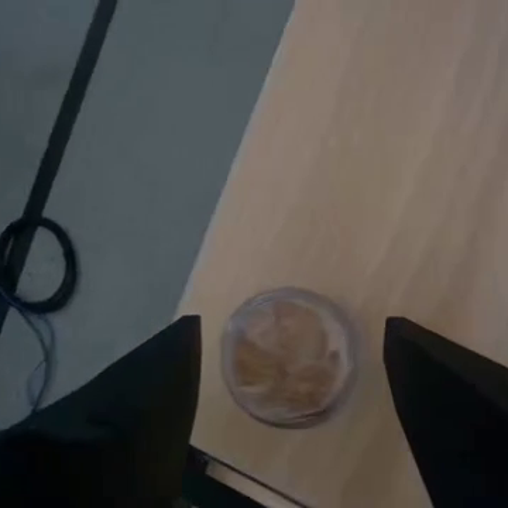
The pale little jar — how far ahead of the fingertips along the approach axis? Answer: Roughly 5.4 centimetres.
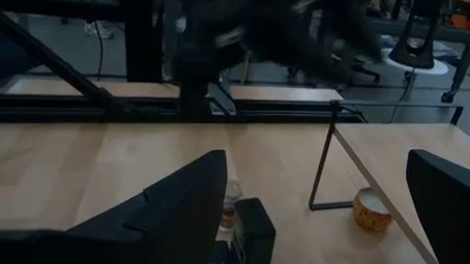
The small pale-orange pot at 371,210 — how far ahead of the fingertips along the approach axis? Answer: Roughly 29.7 centimetres.
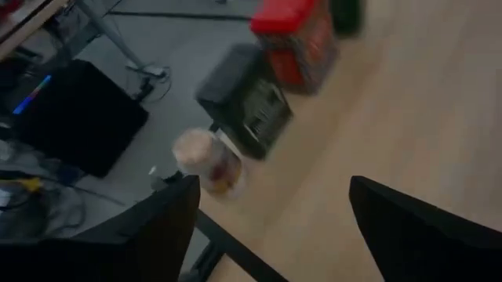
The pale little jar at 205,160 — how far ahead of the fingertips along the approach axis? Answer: Roughly 7.2 centimetres.
